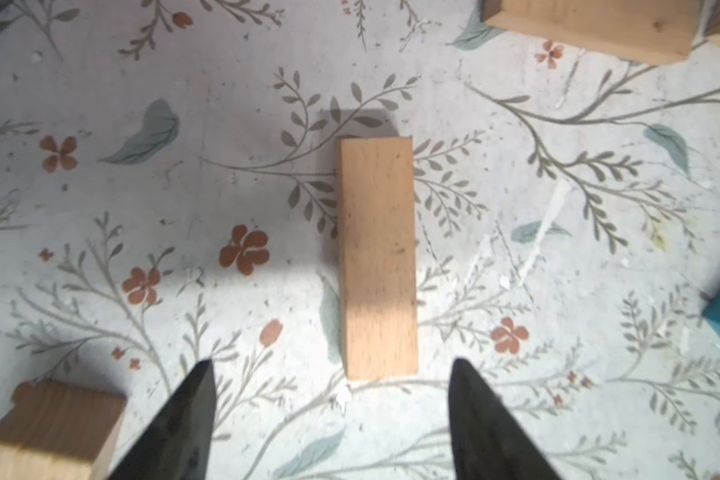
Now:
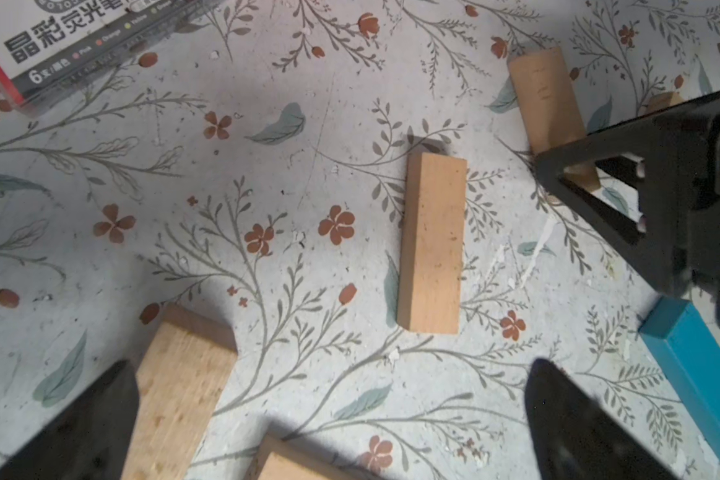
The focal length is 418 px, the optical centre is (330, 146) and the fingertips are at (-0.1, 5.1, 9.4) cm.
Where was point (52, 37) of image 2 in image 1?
out of view
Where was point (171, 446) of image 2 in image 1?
out of view
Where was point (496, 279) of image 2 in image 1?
[482, 280]
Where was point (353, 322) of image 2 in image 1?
[282, 366]
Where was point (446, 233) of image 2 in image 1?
[388, 246]
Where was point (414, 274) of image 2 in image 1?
[347, 308]
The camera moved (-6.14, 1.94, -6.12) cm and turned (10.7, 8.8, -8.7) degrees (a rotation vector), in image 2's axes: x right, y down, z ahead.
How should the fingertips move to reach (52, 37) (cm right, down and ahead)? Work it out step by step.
Same point in image 1: out of view, so can't triangulate
Depth by eye ≈ 15.2 cm
Right of the camera ≈ -10.1 cm
Down from the camera ≈ -3.7 cm
Offset = (right, down, depth) - fingertips = (-10.1, -3.7, 15.2) - (-0.1, 5.1, 9.4) = (-10.0, -8.8, 5.8) cm
Between the fingers? no
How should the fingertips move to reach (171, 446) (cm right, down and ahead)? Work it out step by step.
Same point in image 1: out of view, so can't triangulate
Depth by eye ≈ 13.9 cm
Right of the camera ≈ -5.3 cm
Down from the camera ≈ 9.3 cm
Offset = (right, down, depth) - fingertips = (-5.3, 9.3, 13.9) - (-0.1, 5.1, 9.4) = (-5.2, 4.2, 4.5) cm
Between the fingers? no
